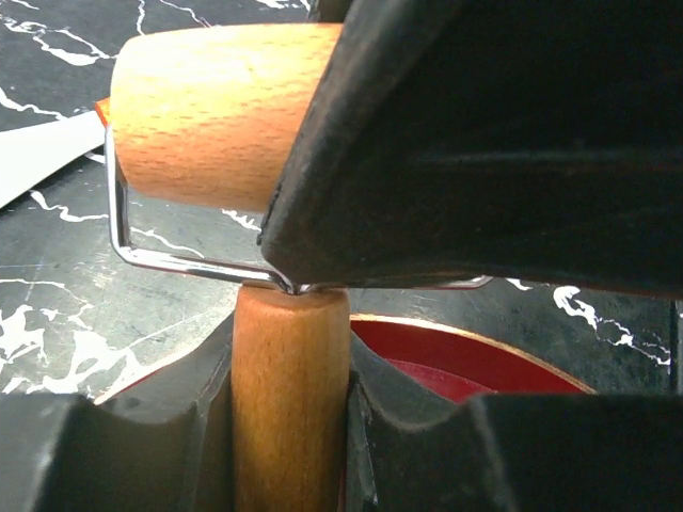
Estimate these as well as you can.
[INFO] the spot at pixel (x=193, y=210) vs the spot at pixel (x=138, y=351) depth delta: 3.3 cm.
[INFO] the spot at pixel (x=666, y=379) vs the spot at pixel (x=353, y=257) depth delta: 15.3 cm.
[INFO] the spot at pixel (x=16, y=61) vs the spot at pixel (x=422, y=253) depth delta: 17.0 cm.
[INFO] camera depth of the spot at pixel (x=608, y=237): 5.9 cm.
